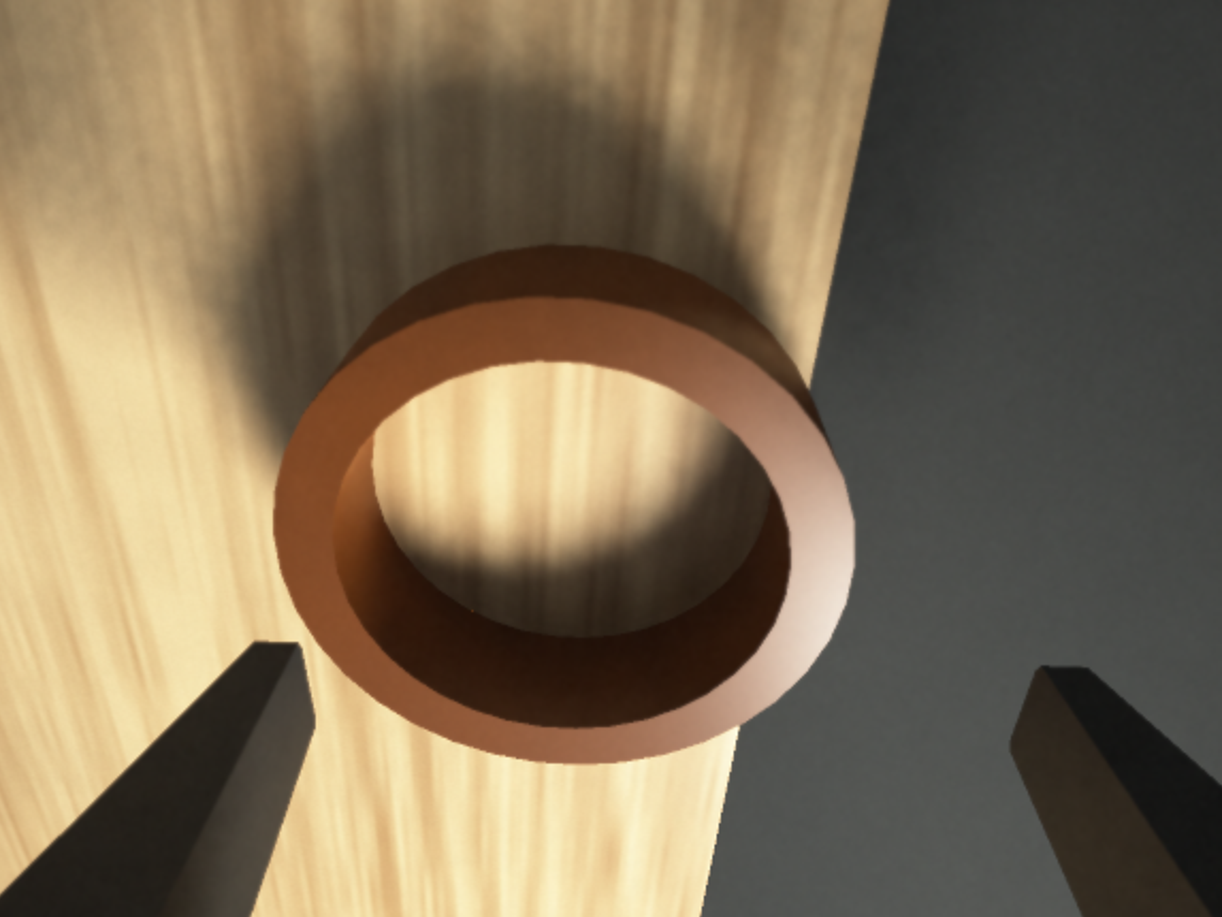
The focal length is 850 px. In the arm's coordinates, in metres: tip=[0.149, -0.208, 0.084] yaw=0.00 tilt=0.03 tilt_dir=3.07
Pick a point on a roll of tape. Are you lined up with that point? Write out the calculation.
Roll of tape: at (559, 674)
Going straight down, the gripper lands at: (656, 519)
Error right in the image ≈ -0.018 m
Error up in the image ≈ -0.032 m
Image right, in the arm's axes = (cos(yaw), sin(yaw)) = (cos(0.00), sin(0.00)) = (1.000, 0.000)
Image up, in the arm's axes = (-sin(yaw), cos(yaw)) = (0.000, 1.000)
Move = error right * image right + error up * image up = -0.018 * (1.000, 0.000) + (-0.032) * (0.000, 1.000) = (-0.018, -0.032) m
Goal = tip + move = (0.149, -0.208) + (-0.018, -0.032) = (0.131, -0.240) m
Length of the move = sqrt((-0.018)^2 + (-0.032)^2) = 0.037 m
Lined up (within 0.02 m)? 0.037 >= 0.02, so no
